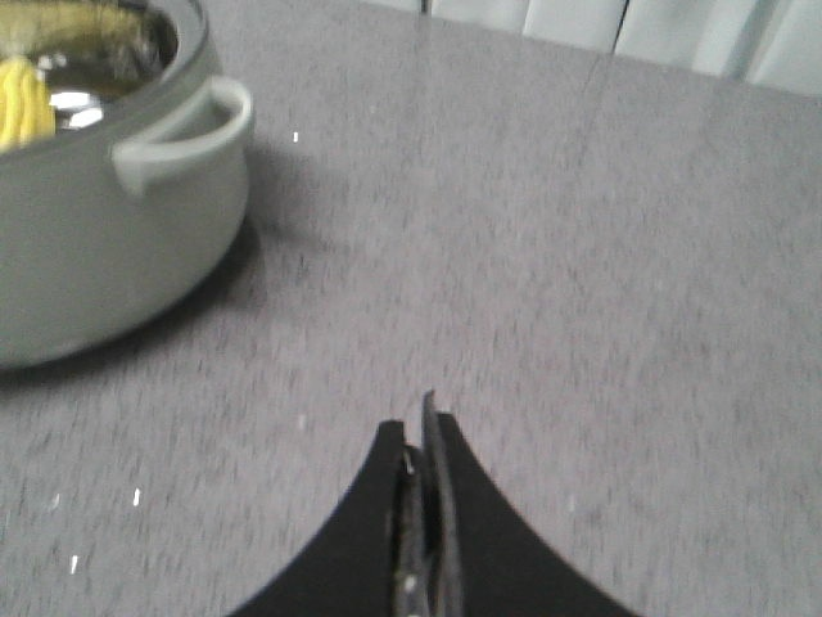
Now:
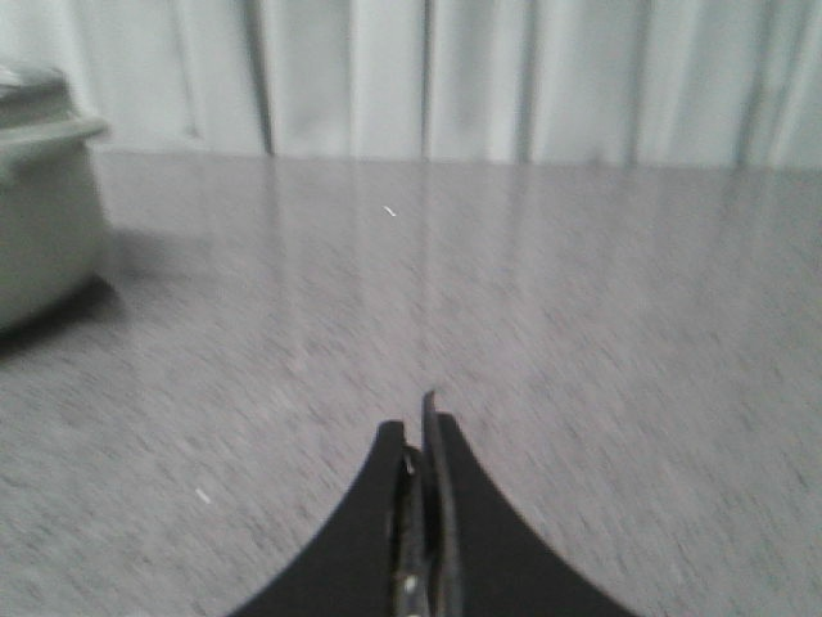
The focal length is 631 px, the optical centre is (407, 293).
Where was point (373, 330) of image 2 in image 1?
[519, 386]
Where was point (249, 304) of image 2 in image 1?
[388, 306]
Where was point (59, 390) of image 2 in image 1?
[195, 414]
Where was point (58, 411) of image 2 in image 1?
[194, 450]
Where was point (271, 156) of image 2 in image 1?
[424, 13]
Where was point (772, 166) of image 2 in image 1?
out of view
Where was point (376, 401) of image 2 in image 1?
hidden
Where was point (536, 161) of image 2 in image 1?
[751, 74]
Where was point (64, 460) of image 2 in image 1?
[201, 531]
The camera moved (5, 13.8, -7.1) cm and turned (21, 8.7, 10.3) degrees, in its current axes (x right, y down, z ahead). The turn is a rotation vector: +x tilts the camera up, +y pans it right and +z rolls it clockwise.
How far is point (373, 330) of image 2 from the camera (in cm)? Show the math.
Same point in image 1: (519, 386)
Lens distortion: small
With the camera's turn undone = (519, 386) rotated by (-21, -8.7, -10.3) degrees = (468, 626)
Shift in y = 626 - 330 = 296 px
Pixels from centre = 626 - 293 = 333 px
Depth = (focal length × move down - pixels from centre × move ahead) / shift = (631 × 13.8 - 333 × (-7.1)) / 296 = (8707.8 - (-2364.3)) / 296 = 11072.1 / 296 = 37.4 cm
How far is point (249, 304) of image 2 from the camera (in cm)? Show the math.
Same point in image 1: (388, 306)
Lens distortion: small
With the camera's turn undone = (388, 306) rotated by (-21, -8.7, -10.3) degrees = (310, 565)
Shift in y = 565 - 304 = 261 px
Pixels from centre = 565 - 293 = 272 px
Depth = (focal length × move down - pixels from centre × move ahead) / shift = (631 × 13.8 - 272 × (-7.1)) / 261 = (8707.8 - (-1931.2)) / 261 = 10639 / 261 = 40.8 cm
